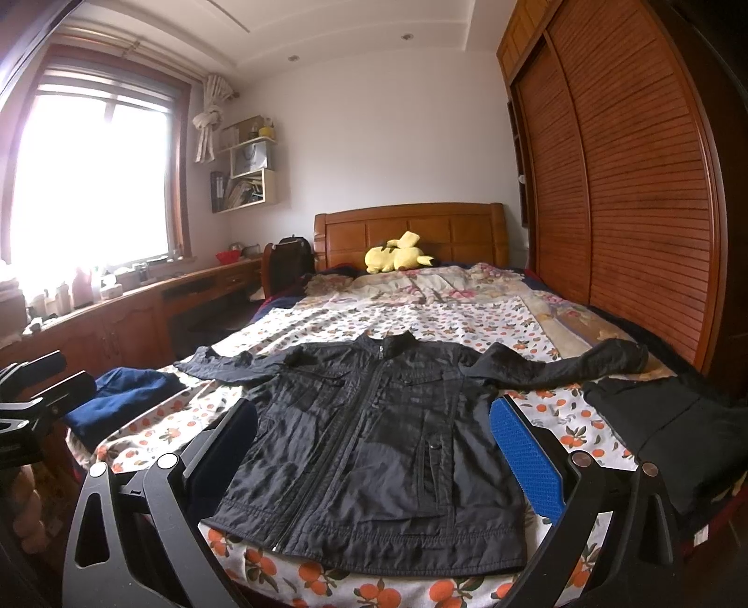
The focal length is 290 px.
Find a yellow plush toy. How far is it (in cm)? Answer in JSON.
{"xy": [401, 254], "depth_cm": 194.6}
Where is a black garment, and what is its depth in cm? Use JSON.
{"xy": [375, 465], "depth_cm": 37.6}
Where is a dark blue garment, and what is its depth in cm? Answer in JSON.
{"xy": [146, 389], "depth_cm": 54.1}
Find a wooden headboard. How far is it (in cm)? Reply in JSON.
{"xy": [468, 233], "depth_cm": 201.6}
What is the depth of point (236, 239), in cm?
243.5
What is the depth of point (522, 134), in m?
1.429
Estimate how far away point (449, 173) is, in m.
2.010
